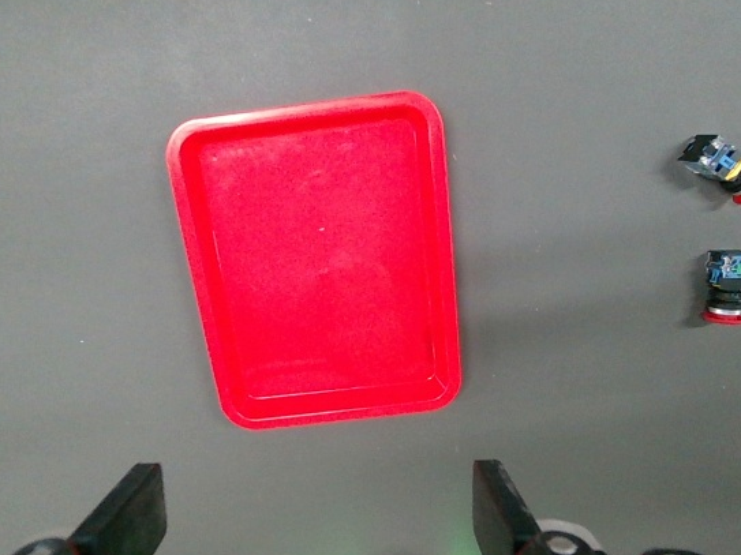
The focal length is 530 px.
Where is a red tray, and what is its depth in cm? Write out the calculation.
Location: (314, 205)
Endpoints: (300, 105), (339, 419)
Apparent size = sqrt((339 - 300)^2 + (419 - 105)^2) = 316 px
Physical size ≈ 33.3 cm
Distance from the camera = focal length * physical size / apparent size = 530 * 33.3 / 316 = 55.9 cm
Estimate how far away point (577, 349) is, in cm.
58.9
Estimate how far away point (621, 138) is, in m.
0.52
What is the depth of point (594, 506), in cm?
65.1
